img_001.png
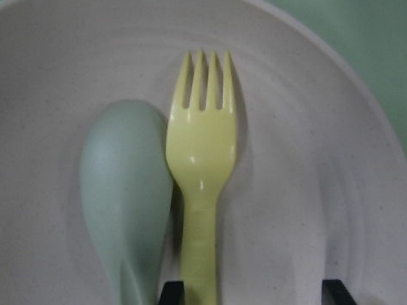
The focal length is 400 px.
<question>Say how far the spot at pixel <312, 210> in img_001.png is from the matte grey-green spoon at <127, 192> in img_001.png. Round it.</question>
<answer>7 cm</answer>
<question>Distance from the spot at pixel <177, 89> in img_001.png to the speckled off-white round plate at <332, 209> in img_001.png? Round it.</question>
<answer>8 cm</answer>
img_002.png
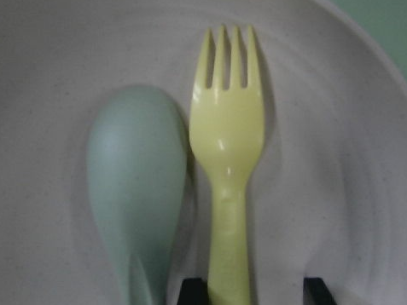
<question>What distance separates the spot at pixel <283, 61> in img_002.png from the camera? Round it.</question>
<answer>15 cm</answer>
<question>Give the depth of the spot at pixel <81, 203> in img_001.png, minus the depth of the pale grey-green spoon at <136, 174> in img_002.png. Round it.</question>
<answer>2 cm</answer>
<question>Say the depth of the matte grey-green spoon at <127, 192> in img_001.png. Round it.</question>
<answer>15 cm</answer>
